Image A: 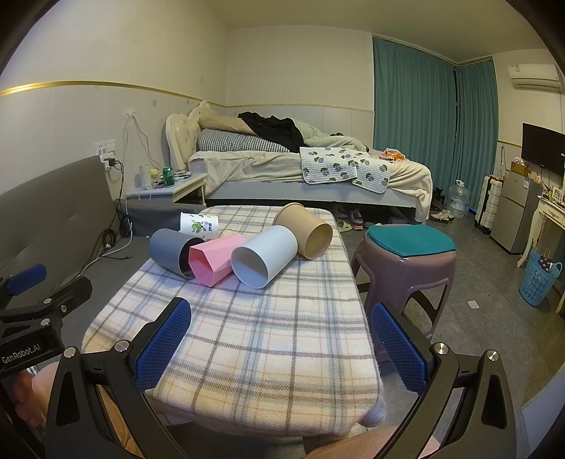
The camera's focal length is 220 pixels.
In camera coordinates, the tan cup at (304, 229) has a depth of 0.369 m.
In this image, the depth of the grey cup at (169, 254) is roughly 0.316 m.
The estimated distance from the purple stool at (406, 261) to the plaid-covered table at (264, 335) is 0.418 m.
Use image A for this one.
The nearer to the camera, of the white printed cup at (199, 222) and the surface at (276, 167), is the white printed cup at (199, 222).
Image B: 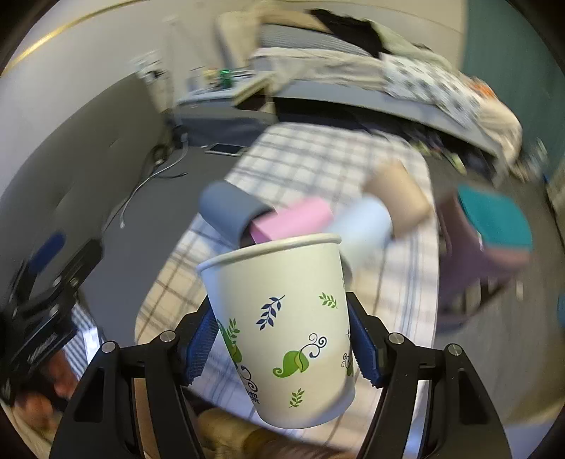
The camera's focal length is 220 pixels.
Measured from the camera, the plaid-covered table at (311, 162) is 0.412 m away.
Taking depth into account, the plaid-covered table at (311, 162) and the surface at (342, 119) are 1.370 m apart.
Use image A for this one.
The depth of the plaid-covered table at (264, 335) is 0.244 m.
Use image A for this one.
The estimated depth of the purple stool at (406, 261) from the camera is 0.487 m.
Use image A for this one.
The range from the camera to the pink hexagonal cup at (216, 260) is 0.309 m.
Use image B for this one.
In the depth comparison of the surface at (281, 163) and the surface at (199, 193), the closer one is the surface at (281, 163).
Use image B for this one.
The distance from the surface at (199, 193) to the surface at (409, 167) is 0.621 m.
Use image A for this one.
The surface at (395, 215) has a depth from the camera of 1.881 m.
